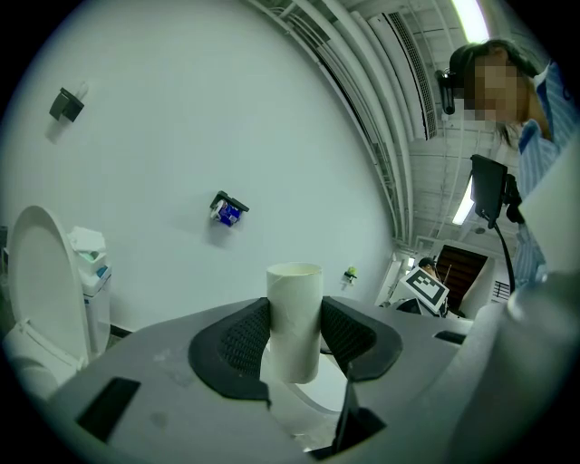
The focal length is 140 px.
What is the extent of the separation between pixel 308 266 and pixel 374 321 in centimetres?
6.0

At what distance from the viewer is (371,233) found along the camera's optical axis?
201.0 cm

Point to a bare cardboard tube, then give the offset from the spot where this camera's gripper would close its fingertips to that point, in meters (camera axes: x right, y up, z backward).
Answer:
[293, 317], offset (-0.007, -0.004, 0.027)

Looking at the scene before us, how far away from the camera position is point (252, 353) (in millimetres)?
66

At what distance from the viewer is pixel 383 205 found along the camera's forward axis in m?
2.19

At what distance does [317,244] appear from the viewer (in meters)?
1.23

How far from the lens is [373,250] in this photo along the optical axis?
2276mm

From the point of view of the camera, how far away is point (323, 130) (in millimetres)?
1007

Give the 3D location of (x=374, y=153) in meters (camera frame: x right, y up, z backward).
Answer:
(1.058, 1.007, -1.469)

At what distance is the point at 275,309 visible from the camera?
88 millimetres

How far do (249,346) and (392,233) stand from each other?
12.833 ft

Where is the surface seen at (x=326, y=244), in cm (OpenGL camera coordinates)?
(33.8, -12.4, -132.3)

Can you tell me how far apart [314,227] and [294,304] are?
1105 mm

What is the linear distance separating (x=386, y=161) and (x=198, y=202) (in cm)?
210.3

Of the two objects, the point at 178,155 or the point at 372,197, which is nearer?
the point at 178,155

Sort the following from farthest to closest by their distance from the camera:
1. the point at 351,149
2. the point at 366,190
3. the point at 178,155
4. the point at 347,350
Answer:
the point at 366,190, the point at 351,149, the point at 178,155, the point at 347,350

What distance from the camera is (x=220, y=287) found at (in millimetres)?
763

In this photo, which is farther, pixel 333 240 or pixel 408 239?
pixel 408 239
